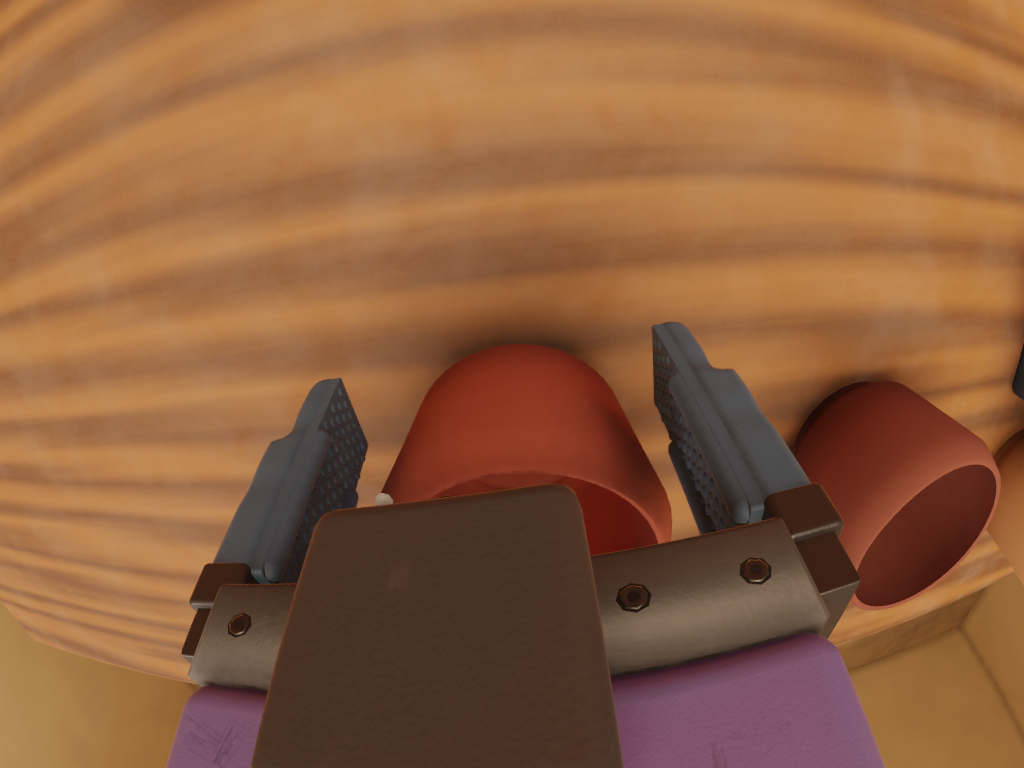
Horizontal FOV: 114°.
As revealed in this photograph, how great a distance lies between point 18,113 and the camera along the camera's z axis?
5.68 inches

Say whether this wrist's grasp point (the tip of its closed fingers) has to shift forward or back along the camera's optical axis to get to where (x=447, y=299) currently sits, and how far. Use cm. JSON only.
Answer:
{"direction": "forward", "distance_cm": 3.9}

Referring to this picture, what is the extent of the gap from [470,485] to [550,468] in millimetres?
110

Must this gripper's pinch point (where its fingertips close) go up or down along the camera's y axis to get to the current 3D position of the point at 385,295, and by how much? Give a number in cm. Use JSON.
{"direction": "up", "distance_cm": 3.6}

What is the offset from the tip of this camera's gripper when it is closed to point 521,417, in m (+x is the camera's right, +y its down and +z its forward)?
(0.006, 0.007, -0.023)

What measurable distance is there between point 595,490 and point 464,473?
0.106 m

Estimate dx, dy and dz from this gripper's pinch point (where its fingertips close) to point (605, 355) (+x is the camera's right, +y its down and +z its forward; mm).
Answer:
(42, -13, 51)

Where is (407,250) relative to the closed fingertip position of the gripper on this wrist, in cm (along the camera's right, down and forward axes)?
(-3.6, -5.2, 3.0)

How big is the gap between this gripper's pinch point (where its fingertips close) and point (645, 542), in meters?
0.073

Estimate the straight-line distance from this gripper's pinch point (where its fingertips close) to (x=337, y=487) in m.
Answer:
0.057

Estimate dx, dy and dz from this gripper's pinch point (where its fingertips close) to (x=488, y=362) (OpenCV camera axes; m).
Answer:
(-0.004, -0.009, 0.018)

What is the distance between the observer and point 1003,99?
0.142m

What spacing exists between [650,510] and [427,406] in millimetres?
82

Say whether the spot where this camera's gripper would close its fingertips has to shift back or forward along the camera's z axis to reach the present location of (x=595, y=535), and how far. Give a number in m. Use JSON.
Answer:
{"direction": "forward", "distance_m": 0.040}

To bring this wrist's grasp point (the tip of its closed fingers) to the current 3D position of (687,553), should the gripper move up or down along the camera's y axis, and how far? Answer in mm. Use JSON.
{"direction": "down", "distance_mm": 23}

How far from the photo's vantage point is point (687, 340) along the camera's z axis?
135 millimetres

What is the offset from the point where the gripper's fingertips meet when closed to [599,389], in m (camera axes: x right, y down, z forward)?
(0.033, 0.000, 0.015)

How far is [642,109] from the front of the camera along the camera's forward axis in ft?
0.536

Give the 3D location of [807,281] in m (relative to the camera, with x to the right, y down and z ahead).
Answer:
(0.126, -0.044, 0.193)

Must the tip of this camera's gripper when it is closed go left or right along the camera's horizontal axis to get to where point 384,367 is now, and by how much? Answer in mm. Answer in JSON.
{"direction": "left", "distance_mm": 50}
